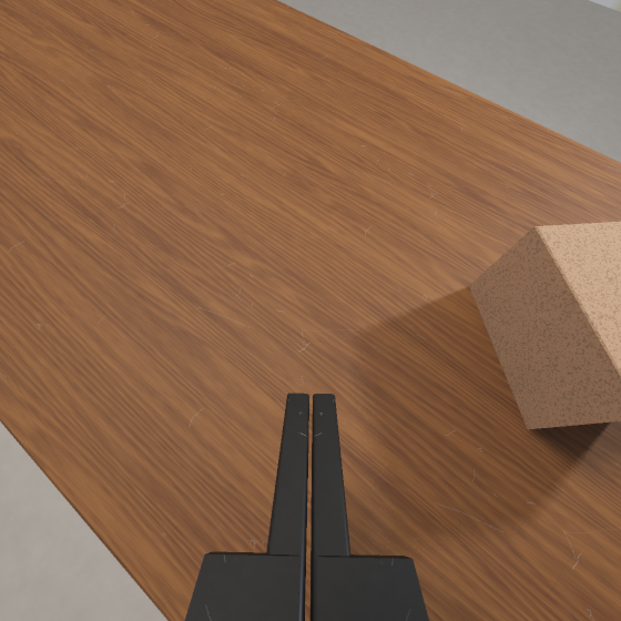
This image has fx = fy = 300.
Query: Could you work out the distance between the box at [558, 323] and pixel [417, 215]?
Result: It's about 14.5 centimeters.
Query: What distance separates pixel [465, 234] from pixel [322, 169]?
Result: 14.6 centimeters
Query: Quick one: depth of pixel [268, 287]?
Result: 22.6 centimeters from the camera.
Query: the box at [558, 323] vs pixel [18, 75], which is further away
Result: Pixel [18, 75], it's more distant.
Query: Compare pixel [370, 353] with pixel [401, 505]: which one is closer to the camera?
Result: Looks like pixel [401, 505].
